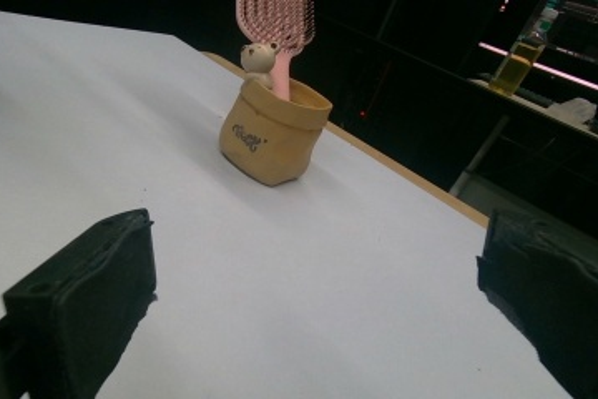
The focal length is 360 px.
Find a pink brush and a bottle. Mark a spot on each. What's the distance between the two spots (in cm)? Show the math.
Pink brush: pixel (276, 20), depth ≈ 32.5 cm
Bottle: pixel (529, 47), depth ≈ 104.9 cm
Offset across the image ≈ 77.3 cm
Depth offset = 104.9 - 32.5 = 72.4 cm
Distance = √(offset across the image² + depth offset²) = √(77.3² + 72.4²) = 105.9 cm
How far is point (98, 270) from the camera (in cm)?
6.1
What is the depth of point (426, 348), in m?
0.21
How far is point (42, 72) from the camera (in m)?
0.35
